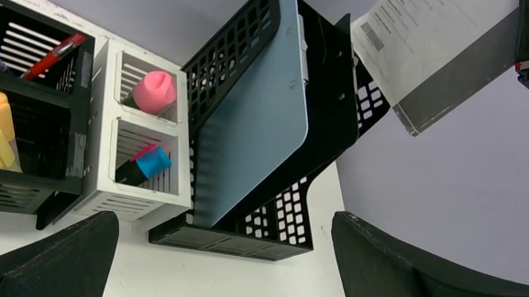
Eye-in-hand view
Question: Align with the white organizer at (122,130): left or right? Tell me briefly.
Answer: Left, no doubt.

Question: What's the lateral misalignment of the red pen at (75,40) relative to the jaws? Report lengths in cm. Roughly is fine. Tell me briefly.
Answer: Around 16 centimetres to the left.

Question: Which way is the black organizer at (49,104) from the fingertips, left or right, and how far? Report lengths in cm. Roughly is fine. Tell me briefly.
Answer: Should be 17 centimetres to the left.

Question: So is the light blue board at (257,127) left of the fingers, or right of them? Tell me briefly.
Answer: From what I can see, right.

